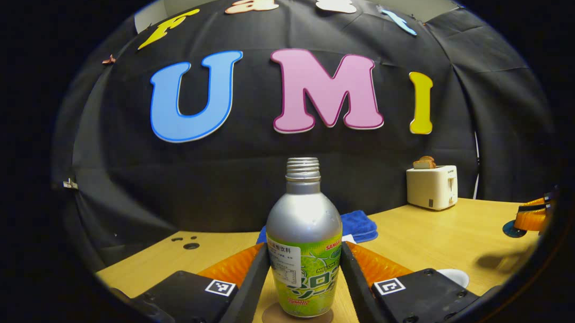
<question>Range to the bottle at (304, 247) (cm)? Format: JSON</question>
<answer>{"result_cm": 9.6}</answer>
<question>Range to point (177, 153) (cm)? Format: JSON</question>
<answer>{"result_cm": 42.5}</answer>
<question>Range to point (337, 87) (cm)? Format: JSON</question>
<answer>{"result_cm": 45.3}</answer>
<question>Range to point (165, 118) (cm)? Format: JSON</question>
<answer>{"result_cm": 40.0}</answer>
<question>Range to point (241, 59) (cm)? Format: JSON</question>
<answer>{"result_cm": 42.4}</answer>
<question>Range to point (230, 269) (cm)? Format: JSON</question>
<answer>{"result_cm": 8.8}</answer>
